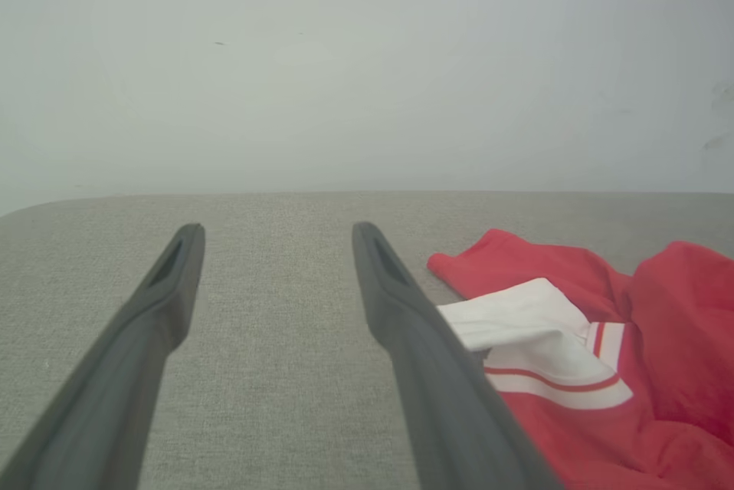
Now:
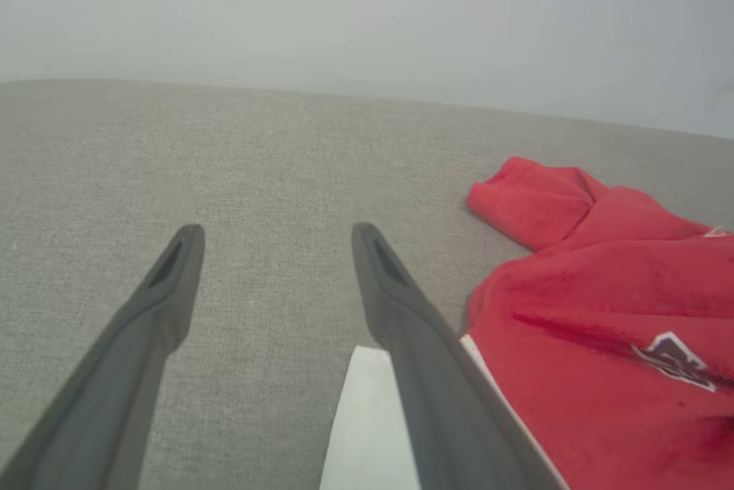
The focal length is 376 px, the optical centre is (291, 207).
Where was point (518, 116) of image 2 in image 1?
[509, 196]
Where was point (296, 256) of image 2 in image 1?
[304, 356]
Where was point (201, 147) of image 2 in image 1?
[214, 255]
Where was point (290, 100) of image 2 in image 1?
[294, 203]
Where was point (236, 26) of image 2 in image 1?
[243, 139]
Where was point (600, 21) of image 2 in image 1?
[574, 100]
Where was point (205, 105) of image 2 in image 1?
[217, 214]
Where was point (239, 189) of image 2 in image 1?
[249, 293]
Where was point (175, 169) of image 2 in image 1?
hidden
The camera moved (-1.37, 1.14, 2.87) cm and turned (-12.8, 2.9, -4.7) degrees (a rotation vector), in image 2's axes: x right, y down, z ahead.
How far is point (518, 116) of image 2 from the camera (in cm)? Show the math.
Match in image 1: (509, 196)
Lens distortion: small
Corrected for the turn = (509, 196) rotated by (12.8, -2.9, 4.7) degrees = (493, 129)
Parallax in x = 493 - 518 = -25 px
Pixels from centre = 493 - 291 = 202 px
Depth = (focal length × move right - pixels from centre × move ahead) / parallax = (376 × (-1.37) - 202 × 2.87) / (-25) = (-515.12 - 579.74) / (-25) = -1094.86 / (-25) = 43.8 cm
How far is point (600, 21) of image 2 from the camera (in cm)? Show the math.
Match in image 1: (574, 100)
Lens distortion: too large to triangulate
Depth ≈ 53.0 cm
